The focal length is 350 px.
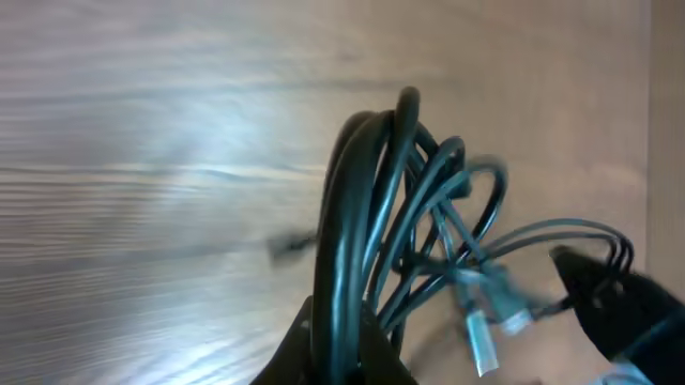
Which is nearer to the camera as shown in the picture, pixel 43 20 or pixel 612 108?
pixel 43 20

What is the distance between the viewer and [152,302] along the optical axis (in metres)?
0.293

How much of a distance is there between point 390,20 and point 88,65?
307 mm

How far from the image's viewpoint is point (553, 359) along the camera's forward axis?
60.3cm

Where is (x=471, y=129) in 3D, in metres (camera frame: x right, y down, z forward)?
(0.177, -0.087, 0.481)

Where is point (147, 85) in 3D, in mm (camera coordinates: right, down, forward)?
(-163, -90, 287)

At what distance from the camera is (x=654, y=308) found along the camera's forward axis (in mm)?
260

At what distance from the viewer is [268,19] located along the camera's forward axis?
335mm

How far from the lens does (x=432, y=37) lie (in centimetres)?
44.1

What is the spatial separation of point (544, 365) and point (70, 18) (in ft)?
2.526

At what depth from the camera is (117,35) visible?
0.276 metres

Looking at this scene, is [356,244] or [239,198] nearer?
[356,244]

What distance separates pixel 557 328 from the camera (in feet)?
1.983

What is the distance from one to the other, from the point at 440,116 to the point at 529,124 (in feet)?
0.631

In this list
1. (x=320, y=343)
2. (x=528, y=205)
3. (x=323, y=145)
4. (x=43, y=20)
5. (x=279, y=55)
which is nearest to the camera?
(x=320, y=343)

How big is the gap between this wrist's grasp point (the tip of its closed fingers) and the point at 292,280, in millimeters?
272

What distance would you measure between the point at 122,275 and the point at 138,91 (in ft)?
0.498

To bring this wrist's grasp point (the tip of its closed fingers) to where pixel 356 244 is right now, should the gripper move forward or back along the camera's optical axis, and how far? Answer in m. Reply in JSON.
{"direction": "back", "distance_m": 0.029}

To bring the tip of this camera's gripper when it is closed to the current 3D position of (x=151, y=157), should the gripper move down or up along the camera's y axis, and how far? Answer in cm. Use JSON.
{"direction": "up", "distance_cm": 6.3}

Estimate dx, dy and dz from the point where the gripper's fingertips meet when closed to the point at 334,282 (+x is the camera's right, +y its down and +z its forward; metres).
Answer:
(-0.001, -0.017, -0.030)

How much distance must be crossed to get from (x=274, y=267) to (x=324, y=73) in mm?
208

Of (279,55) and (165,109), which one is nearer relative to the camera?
(165,109)

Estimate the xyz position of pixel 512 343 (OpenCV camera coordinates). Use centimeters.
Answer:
(26.5, 23.7, 54.1)

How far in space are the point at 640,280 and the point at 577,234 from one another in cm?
39.4

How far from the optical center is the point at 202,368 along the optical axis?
0.315 m

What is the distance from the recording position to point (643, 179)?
75.7cm

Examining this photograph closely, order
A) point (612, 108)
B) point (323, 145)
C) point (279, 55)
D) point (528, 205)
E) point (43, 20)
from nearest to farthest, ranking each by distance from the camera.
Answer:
point (43, 20)
point (279, 55)
point (323, 145)
point (528, 205)
point (612, 108)
